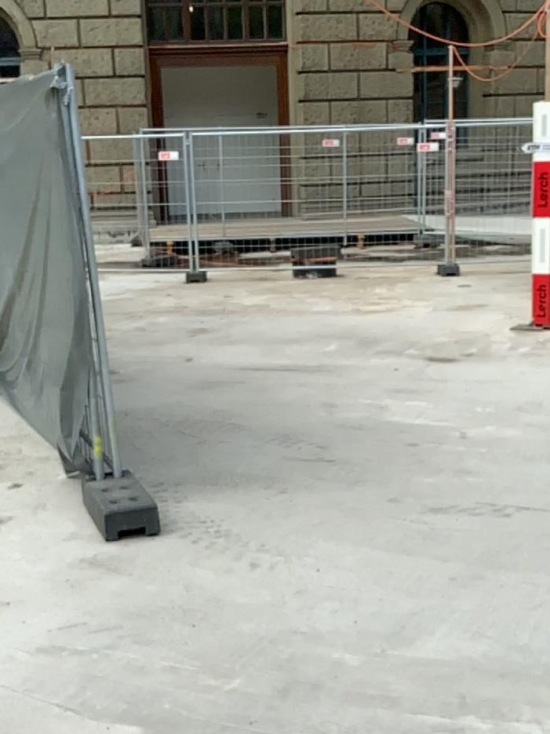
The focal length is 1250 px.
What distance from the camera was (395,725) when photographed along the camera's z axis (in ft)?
11.7

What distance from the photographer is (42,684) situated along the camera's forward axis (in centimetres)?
391

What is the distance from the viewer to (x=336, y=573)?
16.0 ft

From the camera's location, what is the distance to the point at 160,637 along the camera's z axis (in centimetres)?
428
